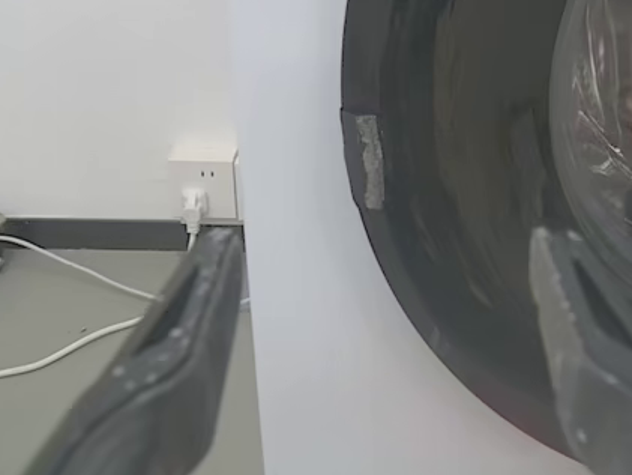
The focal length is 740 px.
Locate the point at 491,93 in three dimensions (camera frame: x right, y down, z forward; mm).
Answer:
(81, -67, 332)

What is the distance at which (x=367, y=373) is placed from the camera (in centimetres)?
45.6

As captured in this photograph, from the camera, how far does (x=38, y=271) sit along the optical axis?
1167 mm

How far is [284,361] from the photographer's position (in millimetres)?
459

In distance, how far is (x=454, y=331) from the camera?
0.389 meters

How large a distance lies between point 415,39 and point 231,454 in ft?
2.001

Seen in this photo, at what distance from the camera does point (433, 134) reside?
1.109 ft

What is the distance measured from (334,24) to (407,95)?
50 millimetres

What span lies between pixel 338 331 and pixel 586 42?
21.4 centimetres

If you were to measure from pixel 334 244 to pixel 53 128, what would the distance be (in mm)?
811

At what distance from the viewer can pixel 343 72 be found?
0.330 m

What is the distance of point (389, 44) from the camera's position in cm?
31.8

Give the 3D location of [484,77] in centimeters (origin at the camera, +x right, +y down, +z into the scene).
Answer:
(7.6, -7.3, 32.8)

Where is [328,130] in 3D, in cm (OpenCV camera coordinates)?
(0.6, -5.4, 37.0)

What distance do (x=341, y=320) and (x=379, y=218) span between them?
98 mm

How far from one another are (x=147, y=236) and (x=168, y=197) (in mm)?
77

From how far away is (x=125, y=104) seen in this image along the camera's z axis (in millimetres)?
1071

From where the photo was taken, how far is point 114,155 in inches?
44.19
